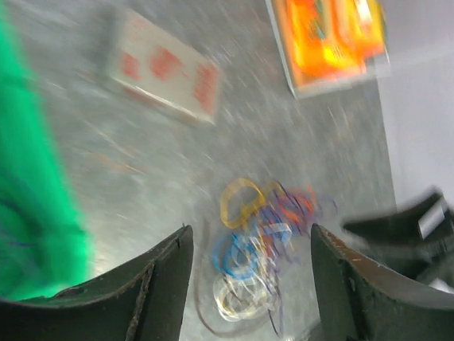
Operator: What sideways direction in this view does the small tan box at x=159, y=69 need to be moved for it to be in line with the gripper?
Robot: right
Operator: Which side of the small tan box at x=159, y=69 is the green tray at x=42, y=246 on in the image, left or right?
Robot: left
Operator: which way does the green tray at x=42, y=246 move in the image to get to the small tan box at x=159, y=69, up or down?
Robot: up
